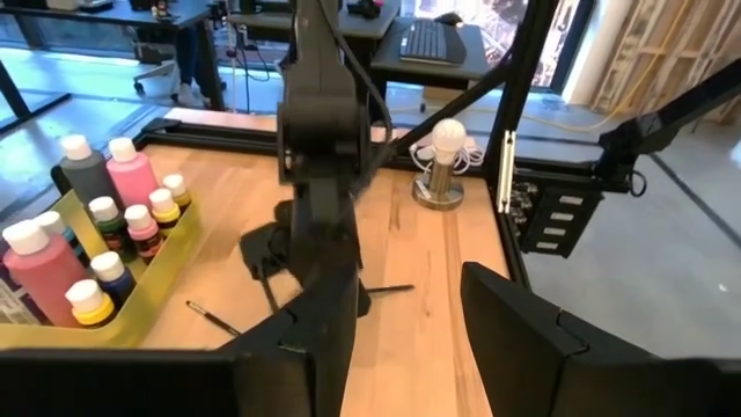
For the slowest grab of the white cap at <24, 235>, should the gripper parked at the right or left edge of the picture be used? Right.
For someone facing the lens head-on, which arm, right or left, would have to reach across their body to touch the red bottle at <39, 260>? Left.
